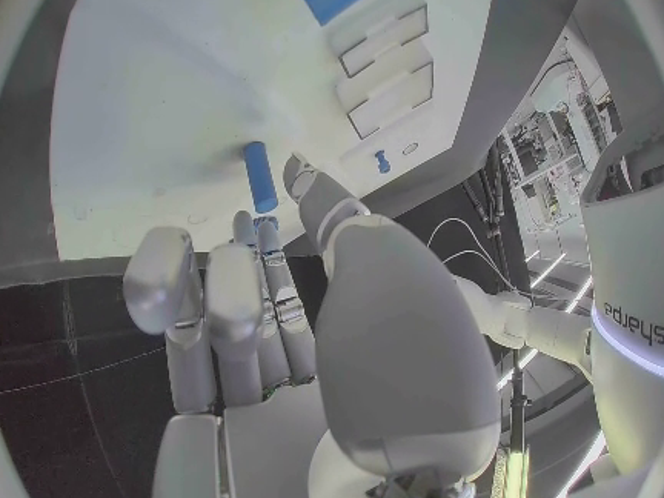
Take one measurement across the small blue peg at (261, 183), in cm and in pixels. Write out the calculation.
Physical span ≈ 4.4 cm
Endpoints: (252, 142), (268, 212)
Apparent span = √((268 - 252)² + (212 - 142)²) = 72 px
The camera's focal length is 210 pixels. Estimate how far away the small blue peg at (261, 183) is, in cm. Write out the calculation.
Depth = focal length × physical span / apparent span = 210 × 4.4 / 72 = 12.8 cm
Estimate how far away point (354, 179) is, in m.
0.270
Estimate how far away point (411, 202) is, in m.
0.589
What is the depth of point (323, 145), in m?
0.177
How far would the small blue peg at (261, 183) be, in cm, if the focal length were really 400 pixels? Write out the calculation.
Depth = focal length × physical span / apparent span = 400 × 4.4 / 72 = 24.4 cm
